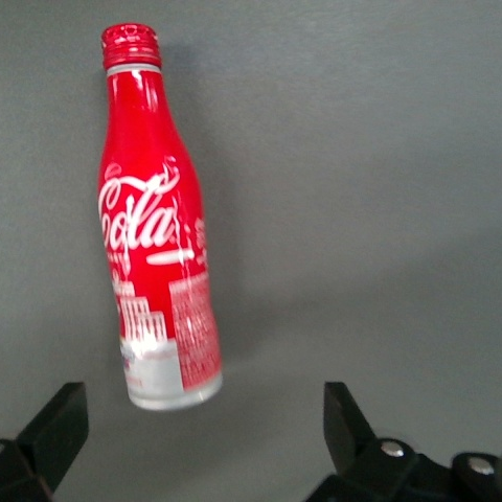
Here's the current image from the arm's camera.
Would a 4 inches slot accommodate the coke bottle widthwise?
yes

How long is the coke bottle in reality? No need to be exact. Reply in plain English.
The length of the coke bottle is about 7 inches.

